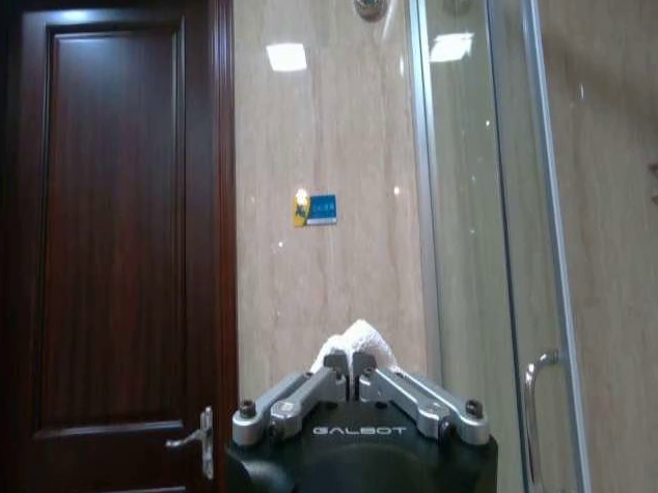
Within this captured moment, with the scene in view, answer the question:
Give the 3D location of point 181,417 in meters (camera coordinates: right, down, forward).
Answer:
(-0.441, 0.383, 0.987)

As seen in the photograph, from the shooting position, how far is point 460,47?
37.78 inches

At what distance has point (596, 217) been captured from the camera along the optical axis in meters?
0.952

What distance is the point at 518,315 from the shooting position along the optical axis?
526 mm

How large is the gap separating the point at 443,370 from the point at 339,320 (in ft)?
0.947

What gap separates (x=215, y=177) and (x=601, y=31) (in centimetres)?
119.8

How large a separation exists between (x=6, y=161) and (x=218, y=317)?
0.798 meters

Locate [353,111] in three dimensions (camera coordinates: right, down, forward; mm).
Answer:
(71, -296, 978)

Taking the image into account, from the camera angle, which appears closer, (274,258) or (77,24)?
(274,258)

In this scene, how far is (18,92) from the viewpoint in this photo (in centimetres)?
106.5

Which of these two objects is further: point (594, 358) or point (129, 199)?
point (129, 199)

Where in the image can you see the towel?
[355,340]

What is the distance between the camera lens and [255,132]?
3.173ft

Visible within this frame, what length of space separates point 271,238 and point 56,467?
32.09 inches

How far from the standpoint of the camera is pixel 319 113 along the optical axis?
97.6cm

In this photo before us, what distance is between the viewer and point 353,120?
3.202ft

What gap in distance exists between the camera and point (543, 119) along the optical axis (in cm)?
50.4

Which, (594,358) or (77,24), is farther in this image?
(77,24)
